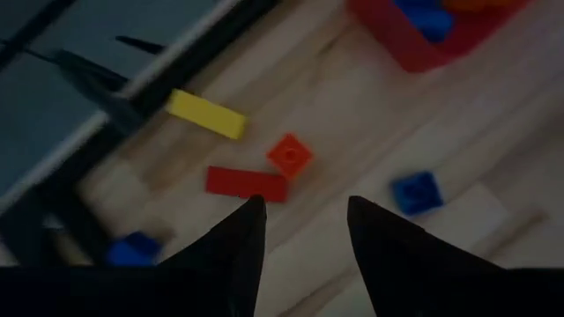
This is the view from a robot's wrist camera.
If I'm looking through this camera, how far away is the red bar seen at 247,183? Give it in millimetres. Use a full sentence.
The camera sees the red bar seen at 247,183 at a depth of 261 mm.
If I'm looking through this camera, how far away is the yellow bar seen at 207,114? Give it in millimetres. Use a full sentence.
The camera sees the yellow bar seen at 207,114 at a depth of 265 mm.
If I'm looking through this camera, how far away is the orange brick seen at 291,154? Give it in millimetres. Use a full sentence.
The camera sees the orange brick seen at 291,154 at a depth of 254 mm.
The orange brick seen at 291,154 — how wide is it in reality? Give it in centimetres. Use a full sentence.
The orange brick seen at 291,154 is approximately 3.3 cm in width.
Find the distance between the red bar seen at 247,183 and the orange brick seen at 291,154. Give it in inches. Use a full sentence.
Between the red bar seen at 247,183 and the orange brick seen at 291,154, the distance is 1.9 in.
